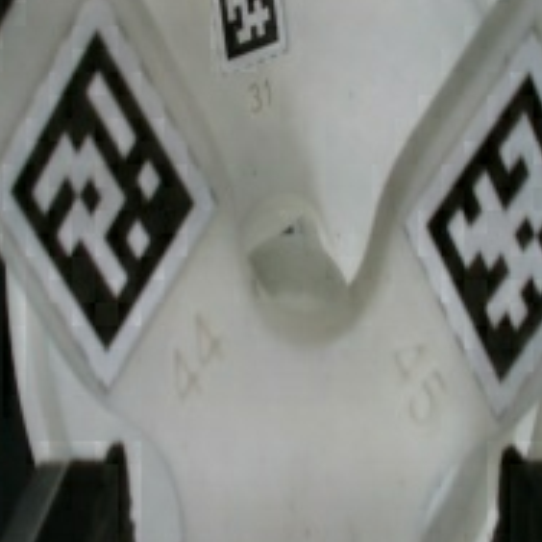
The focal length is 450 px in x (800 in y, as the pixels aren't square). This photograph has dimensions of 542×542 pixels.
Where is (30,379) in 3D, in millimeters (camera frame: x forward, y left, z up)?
(183, 94, -24)

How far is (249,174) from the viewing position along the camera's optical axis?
0.593ft

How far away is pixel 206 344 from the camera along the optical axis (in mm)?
72

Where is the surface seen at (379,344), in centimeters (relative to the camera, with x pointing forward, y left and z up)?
(7.2, -1.7, -0.7)

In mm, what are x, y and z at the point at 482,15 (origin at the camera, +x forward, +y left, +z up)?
(171, -81, 55)

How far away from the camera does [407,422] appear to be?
0.074 m

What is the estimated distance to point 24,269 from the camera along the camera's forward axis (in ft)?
0.230

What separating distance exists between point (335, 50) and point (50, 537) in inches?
5.52

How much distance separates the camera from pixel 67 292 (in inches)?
2.78

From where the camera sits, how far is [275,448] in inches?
2.91

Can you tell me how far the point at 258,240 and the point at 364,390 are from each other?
0.344ft

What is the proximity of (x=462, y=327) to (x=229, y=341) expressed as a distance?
3.7 cm

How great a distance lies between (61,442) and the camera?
0.622 feet

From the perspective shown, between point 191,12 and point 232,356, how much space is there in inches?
4.75

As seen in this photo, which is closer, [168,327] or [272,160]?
[168,327]

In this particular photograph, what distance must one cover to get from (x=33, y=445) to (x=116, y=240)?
14.2 cm

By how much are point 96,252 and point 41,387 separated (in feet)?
0.443

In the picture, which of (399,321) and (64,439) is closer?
(399,321)

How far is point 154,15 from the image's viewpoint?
172 millimetres

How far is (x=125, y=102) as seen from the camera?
0.067 meters

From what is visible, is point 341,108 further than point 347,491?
Yes
